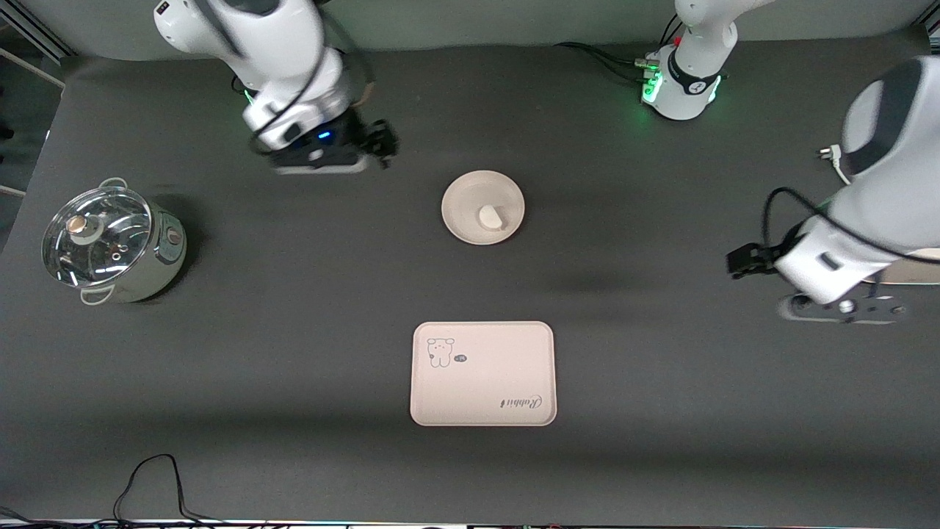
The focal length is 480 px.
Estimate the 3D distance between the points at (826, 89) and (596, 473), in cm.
114.0
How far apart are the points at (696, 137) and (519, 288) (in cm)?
60.3
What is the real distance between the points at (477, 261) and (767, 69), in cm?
93.7
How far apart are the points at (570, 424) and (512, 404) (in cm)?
12.3
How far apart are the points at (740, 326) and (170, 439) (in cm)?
123.8
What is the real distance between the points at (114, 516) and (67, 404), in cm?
27.2
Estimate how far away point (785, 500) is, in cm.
91.6
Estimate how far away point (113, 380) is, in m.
1.06
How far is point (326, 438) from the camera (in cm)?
99.4
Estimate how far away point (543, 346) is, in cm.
103.8
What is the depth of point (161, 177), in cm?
123.5
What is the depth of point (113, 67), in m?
1.37
